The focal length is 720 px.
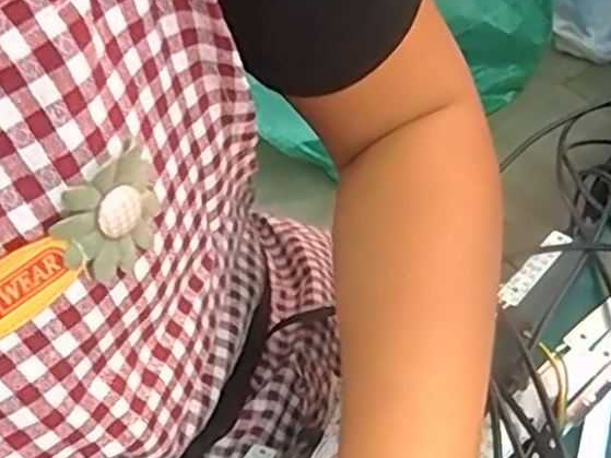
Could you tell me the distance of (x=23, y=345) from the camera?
0.214 m

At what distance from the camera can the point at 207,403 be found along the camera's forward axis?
319mm

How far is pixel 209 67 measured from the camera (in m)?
0.247

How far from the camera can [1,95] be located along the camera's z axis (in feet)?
0.628

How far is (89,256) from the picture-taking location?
21.3 cm

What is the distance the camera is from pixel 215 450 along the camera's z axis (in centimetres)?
36.9

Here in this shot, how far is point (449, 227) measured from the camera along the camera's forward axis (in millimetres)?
286

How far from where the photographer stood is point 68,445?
23.8 centimetres

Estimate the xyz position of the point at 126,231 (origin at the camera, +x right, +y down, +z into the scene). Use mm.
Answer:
(-48, 1, 218)

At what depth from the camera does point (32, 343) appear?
215 mm
